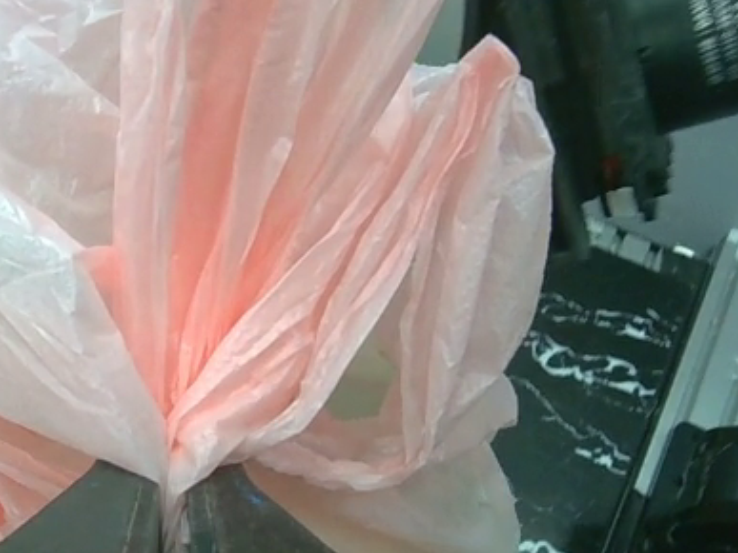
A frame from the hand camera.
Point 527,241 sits 0.138 m from the camera.
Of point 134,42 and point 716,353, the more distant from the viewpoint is point 716,353.
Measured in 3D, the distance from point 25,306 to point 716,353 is 0.688 m.
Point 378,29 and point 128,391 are 0.061 m apart.
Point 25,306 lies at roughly 0.101 m from the camera.
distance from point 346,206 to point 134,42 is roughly 0.037 m
